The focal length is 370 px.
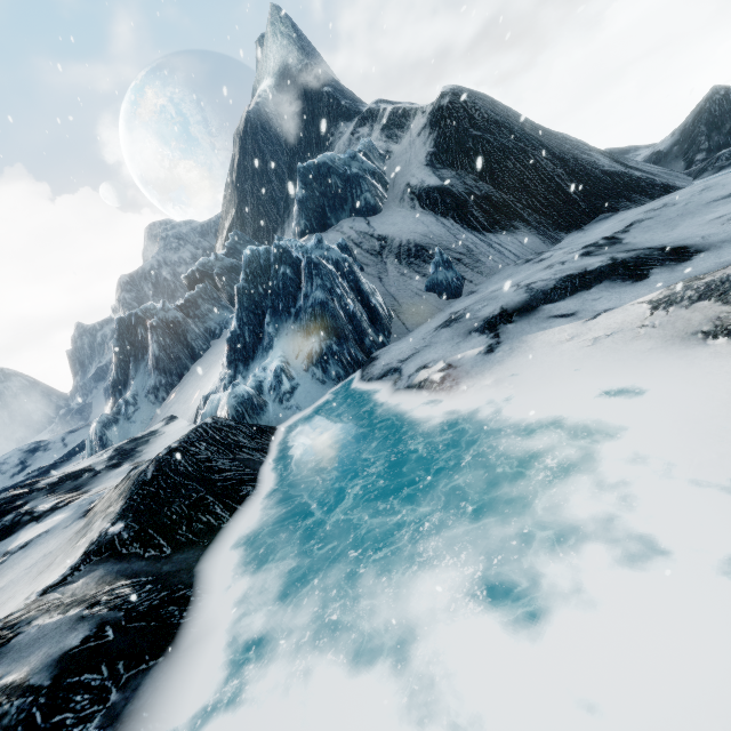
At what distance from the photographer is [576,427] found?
4594 millimetres

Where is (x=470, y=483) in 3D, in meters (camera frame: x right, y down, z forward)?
(1.33, 1.51, 4.66)

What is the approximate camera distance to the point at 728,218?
8688 millimetres

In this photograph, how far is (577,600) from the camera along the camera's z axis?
9.18 ft

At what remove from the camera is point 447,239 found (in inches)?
659

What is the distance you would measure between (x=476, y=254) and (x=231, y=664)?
616 inches

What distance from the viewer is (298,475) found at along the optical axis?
285 inches

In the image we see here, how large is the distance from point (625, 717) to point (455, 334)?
8222mm

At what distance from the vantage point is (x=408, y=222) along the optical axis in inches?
723

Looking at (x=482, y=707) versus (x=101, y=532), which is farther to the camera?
(x=101, y=532)

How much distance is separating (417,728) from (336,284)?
13273 mm

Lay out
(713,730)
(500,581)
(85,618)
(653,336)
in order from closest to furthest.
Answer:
(713,730)
(500,581)
(85,618)
(653,336)

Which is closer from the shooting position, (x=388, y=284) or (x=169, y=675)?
(x=169, y=675)

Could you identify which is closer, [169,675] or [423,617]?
[423,617]

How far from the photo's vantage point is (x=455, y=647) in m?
2.89

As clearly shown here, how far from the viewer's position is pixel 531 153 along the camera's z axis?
1886cm

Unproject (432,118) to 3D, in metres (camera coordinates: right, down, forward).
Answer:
(3.99, -14.76, 21.81)

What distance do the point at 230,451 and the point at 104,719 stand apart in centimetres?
501

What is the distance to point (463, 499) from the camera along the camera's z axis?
14.6 feet

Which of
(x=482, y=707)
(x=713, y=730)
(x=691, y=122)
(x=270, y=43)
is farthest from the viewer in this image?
(x=270, y=43)

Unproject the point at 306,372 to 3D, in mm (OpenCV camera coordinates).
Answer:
(-1973, 249, 12258)

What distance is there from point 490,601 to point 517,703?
0.75 m

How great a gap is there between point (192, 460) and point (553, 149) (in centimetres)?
2229
